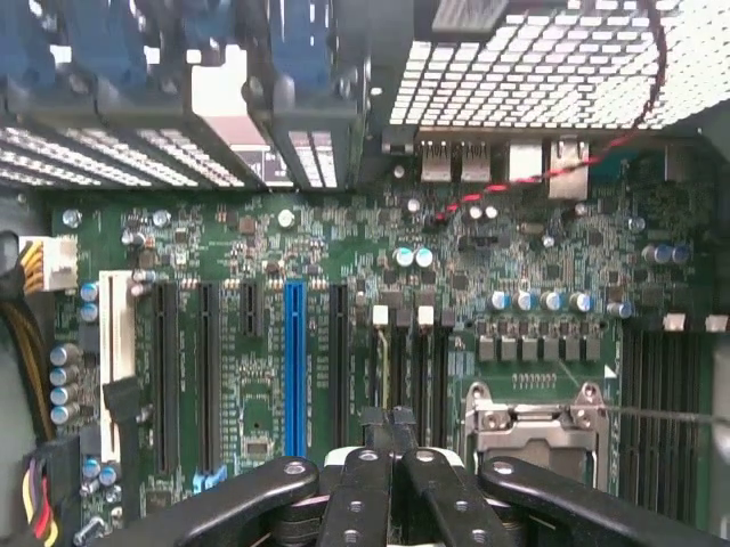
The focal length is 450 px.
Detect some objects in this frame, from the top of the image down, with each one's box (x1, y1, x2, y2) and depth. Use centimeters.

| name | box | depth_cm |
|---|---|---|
| green computer motherboard | [52, 153, 713, 514] | 21.4 |
| white power connector | [19, 236, 78, 292] | 19.5 |
| white expansion slot | [98, 270, 136, 462] | 19.8 |
| silver capacitor | [132, 270, 157, 283] | 20.0 |
| black expansion slot | [240, 279, 263, 337] | 20.8 |
| blue expansion slot | [284, 281, 307, 457] | 20.7 |
| black expansion slot | [151, 281, 180, 474] | 20.7 |
| black memory slot | [196, 283, 221, 473] | 20.7 |
| black expansion slot | [328, 284, 350, 448] | 21.0 |
| silver capacitor | [541, 291, 562, 311] | 21.1 |
| silver capacitor | [569, 292, 592, 313] | 21.1 |
| silver capacitor | [79, 302, 99, 323] | 20.3 |
| black expansion slot | [389, 310, 408, 408] | 21.2 |
| black memory slot | [431, 325, 452, 448] | 21.6 |
| black memory slot | [411, 332, 430, 446] | 21.4 |
| silver capacitor | [49, 343, 81, 367] | 20.5 |
| silver capacitor | [49, 366, 79, 386] | 20.4 |
| silver capacitor | [50, 384, 79, 406] | 20.4 |
| silver capacitor | [50, 403, 80, 425] | 20.4 |

